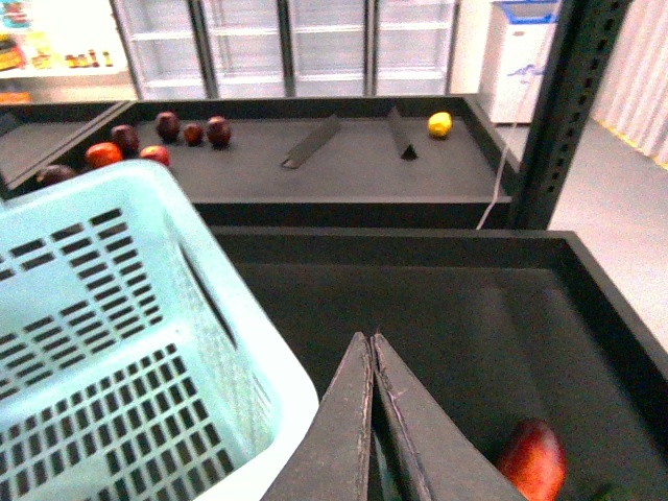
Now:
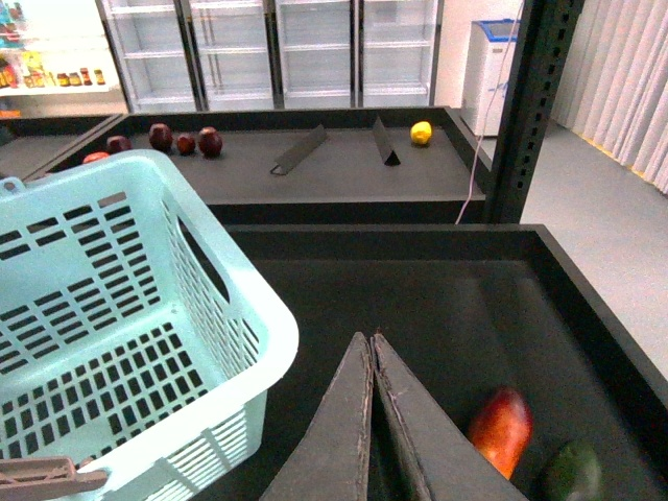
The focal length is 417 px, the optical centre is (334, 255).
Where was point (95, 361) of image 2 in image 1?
[92, 388]
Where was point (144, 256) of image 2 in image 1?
[144, 275]
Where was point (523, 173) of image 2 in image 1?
[555, 177]
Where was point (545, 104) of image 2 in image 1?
[584, 103]
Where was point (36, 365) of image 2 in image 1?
[28, 393]
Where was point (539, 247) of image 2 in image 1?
[568, 257]
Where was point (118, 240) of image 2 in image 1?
[114, 260]
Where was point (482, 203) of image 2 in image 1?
[507, 205]
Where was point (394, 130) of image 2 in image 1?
[410, 121]
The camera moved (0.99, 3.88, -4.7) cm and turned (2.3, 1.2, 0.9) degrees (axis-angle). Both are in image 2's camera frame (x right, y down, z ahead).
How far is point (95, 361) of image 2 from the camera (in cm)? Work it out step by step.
In image 1: (92, 388)
Lens distortion: small
With the camera's turn undone = (92, 388) rotated by (-2.3, -1.2, -0.9) degrees = (79, 412)
Shift in y = 412 - 361 = 51 px
Pixels from centre = 412 - 255 = 157 px
Depth = (focal length * move down - pixels from centre * move ahead) / shift = (417 * 3.88 - 157 * (-4.7)) / 51 = (1617.96 - (-737.9)) / 51 = 2355.86 / 51 = 46.2 cm
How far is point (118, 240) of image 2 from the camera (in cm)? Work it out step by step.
In image 1: (114, 260)
Lens distortion: small
With the camera's turn undone = (114, 260) rotated by (-2.3, -1.2, -0.9) degrees = (103, 280)
Shift in y = 280 - 240 = 40 px
Pixels from centre = 280 - 255 = 25 px
Depth = (focal length * move down - pixels from centre * move ahead) / shift = (417 * 3.88 - 25 * (-4.7)) / 40 = (1617.96 - (-117.5)) / 40 = 1735.46 / 40 = 43.4 cm
